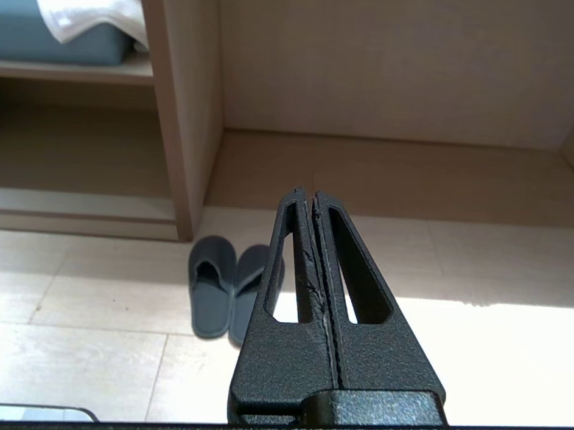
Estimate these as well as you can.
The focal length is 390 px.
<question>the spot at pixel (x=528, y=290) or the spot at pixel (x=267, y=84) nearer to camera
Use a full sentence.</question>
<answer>Comparing the spot at pixel (x=528, y=290) with the spot at pixel (x=267, y=84), the nearer to the camera is the spot at pixel (x=528, y=290).</answer>
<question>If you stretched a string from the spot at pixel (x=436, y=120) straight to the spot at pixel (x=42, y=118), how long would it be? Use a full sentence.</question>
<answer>The real-world distance between the spot at pixel (x=436, y=120) and the spot at pixel (x=42, y=118) is approximately 125.2 cm.</answer>
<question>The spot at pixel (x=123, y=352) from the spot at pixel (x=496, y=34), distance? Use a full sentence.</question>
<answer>As the crow flies, the spot at pixel (x=123, y=352) to the spot at pixel (x=496, y=34) is 125.0 cm.</answer>
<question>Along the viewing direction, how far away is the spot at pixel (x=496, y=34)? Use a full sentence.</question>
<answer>The camera sees the spot at pixel (x=496, y=34) at a depth of 111.1 cm.</answer>
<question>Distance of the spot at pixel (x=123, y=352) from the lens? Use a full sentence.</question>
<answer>The distance from the camera to the spot at pixel (x=123, y=352) is 76.2 cm.</answer>
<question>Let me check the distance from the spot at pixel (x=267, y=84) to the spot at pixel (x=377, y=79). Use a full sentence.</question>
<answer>Measured point to point, the spot at pixel (x=267, y=84) and the spot at pixel (x=377, y=79) are 34.0 cm apart.</answer>
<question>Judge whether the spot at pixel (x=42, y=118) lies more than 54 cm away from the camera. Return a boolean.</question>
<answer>True</answer>
